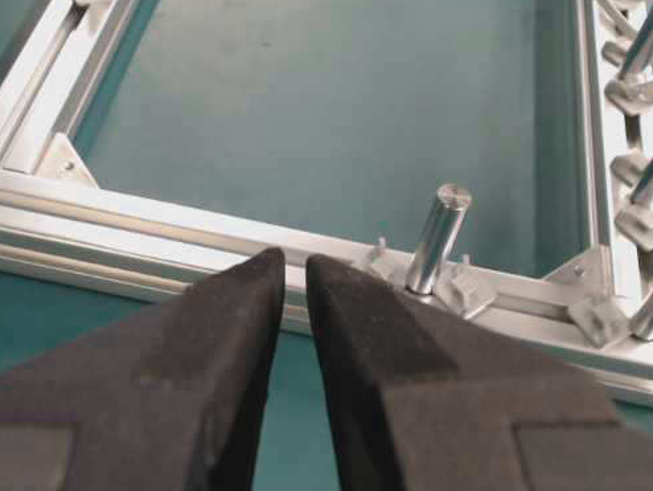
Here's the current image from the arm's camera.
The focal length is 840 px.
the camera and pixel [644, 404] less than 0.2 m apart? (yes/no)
No
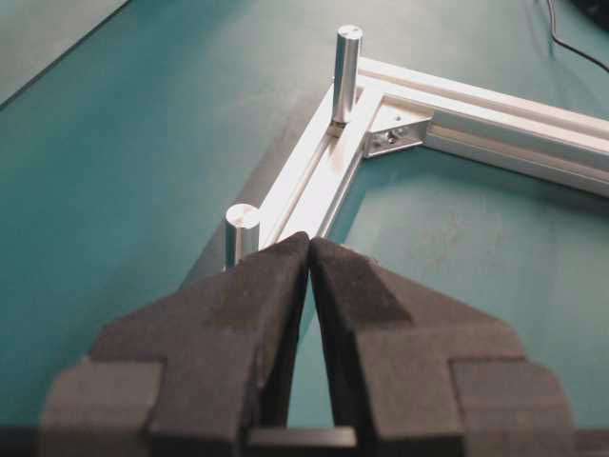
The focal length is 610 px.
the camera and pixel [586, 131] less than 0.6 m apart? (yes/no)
Yes
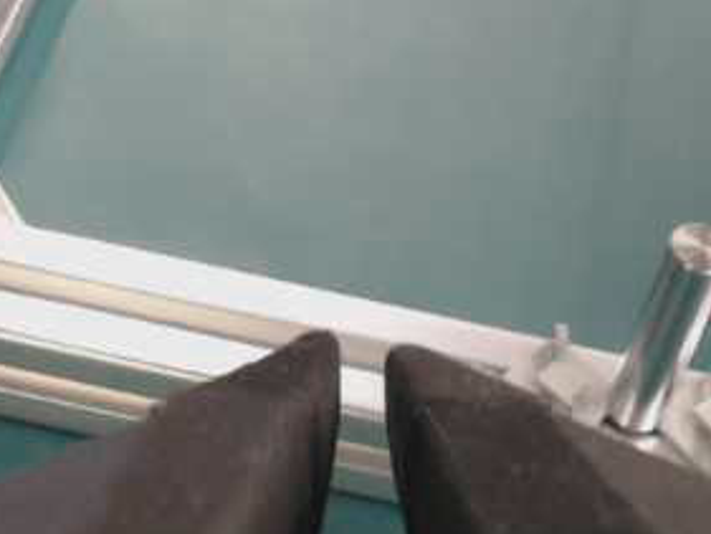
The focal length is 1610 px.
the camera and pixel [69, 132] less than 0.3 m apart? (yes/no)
No
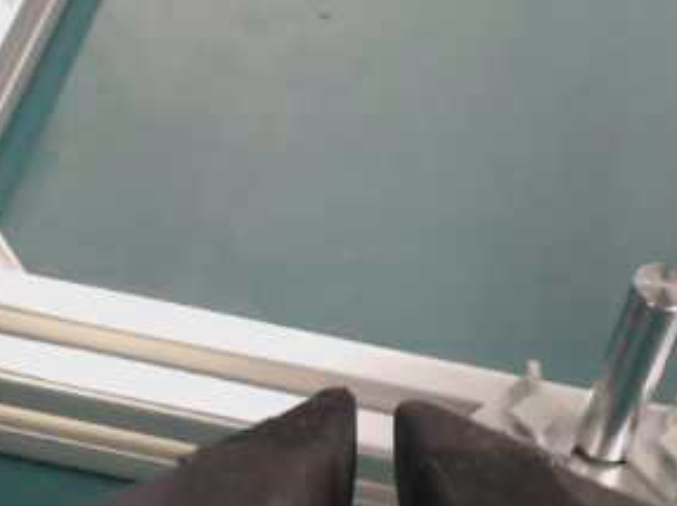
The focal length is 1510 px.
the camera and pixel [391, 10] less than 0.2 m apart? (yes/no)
No
